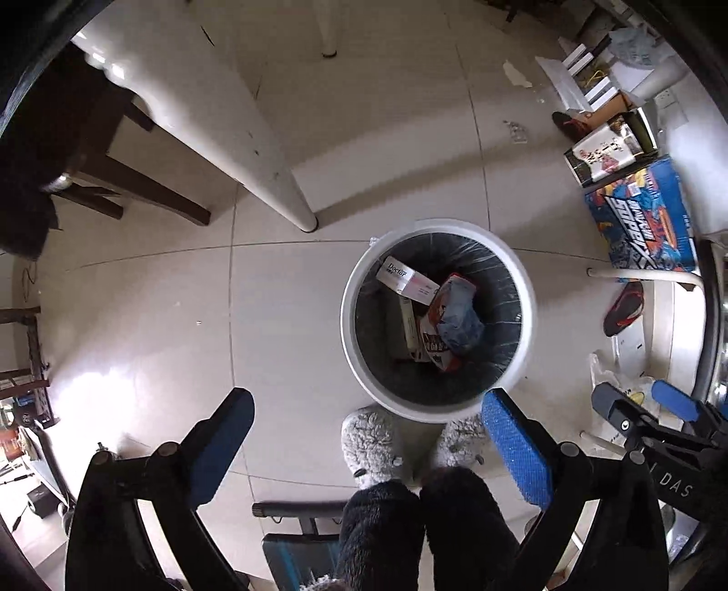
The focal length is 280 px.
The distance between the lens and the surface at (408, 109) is 560 mm.
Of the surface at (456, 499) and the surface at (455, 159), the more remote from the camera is the surface at (455, 159).
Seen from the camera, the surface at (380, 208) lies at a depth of 575 mm.
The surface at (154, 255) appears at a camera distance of 588 mm.
